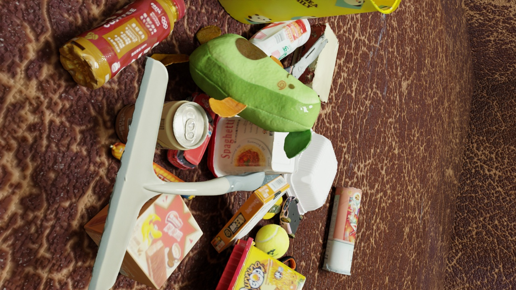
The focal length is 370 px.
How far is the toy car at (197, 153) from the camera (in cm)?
55.4
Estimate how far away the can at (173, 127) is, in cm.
45.9
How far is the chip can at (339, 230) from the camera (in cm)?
94.8
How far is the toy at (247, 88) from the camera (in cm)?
51.9
